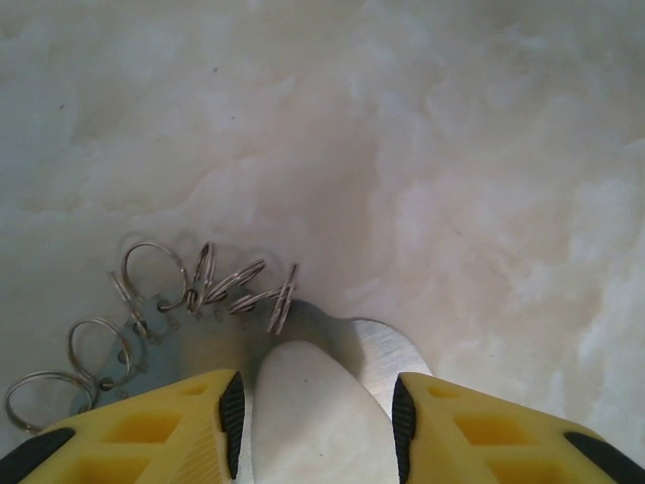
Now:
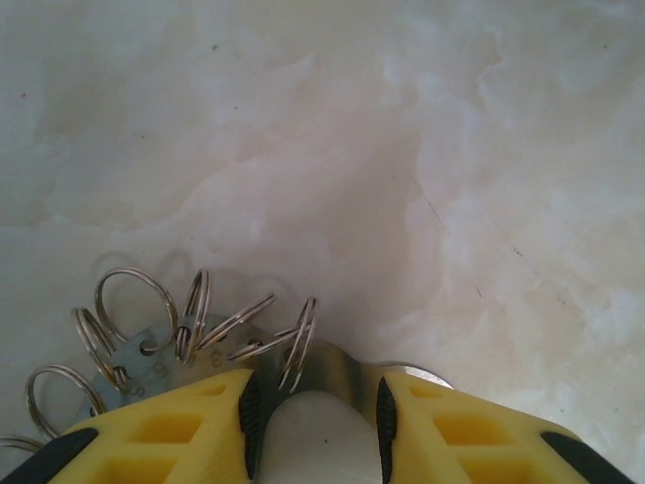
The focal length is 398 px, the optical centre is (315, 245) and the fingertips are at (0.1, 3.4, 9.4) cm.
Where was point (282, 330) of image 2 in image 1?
[269, 292]
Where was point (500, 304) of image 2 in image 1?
[443, 272]
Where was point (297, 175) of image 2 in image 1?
[282, 171]
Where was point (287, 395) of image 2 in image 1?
[275, 344]
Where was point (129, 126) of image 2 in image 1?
[146, 132]
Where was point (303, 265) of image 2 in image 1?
[287, 241]
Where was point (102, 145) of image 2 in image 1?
[125, 147]
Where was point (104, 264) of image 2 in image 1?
[128, 241]
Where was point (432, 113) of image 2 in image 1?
[389, 122]
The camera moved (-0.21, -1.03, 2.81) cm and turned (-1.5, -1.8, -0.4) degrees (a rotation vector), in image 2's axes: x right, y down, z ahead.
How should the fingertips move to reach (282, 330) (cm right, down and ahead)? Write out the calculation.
In image 1: (269, 292)
Lens distortion: small
Without the rotation = (269, 292) rotated by (1.5, 1.8, 0.4) degrees = (281, 281)
Parallax in y = 281 - 330 = -49 px
Pixels from centre = 281 - 245 = 36 px
Depth = (focal length × move down - pixels from centre × move ahead) / parallax = (398 × (-1.03) - 36 × 2.81) / (-49) = (-409.94 - 101.16) / (-49) = -511.1 / (-49) = 10.4 cm
Right of the camera = (x - centre x) × depth / focal length = (282 - 315) × 10.4 / 398 = -0.9 cm
Down from the camera = (y - centre y) × depth / focal length = (330 - 245) × 10.4 / 398 = 2.2 cm
Offset = (right, down, depth) - fingertips = (-0.9, 2.2, 10.4) - (0.1, 3.4, 9.4) = (-1.0, -1.2, 1.0) cm
Between the fingers? maybe
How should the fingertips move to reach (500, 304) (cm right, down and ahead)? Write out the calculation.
In image 1: (443, 272)
Lens distortion: small
Without the rotation = (443, 272) rotated by (1.5, 1.8, 0.4) degrees = (457, 263)
Parallax in x = 457 - 500 = -43 px
Pixels from centre = 457 - 315 = 142 px
Depth = (focal length × move right - pixels from centre × move ahead) / parallax = (398 × (-0.21) - 142 × 2.81) / (-43) = (-83.58 - 399.02) / (-43) = -482.6 / (-43) = 11.2 cm
Right of the camera = (x - centre x) × depth / focal length = (500 - 315) × 11.2 / 398 = 5.2 cm
Down from the camera = (y - centre y) × depth / focal length = (304 - 245) × 11.2 / 398 = 1.7 cm
Offset = (right, down, depth) - fingertips = (5.2, 1.7, 11.2) - (0.1, 3.4, 9.4) = (5.1, -1.7, 1.8) cm
Between the fingers? no
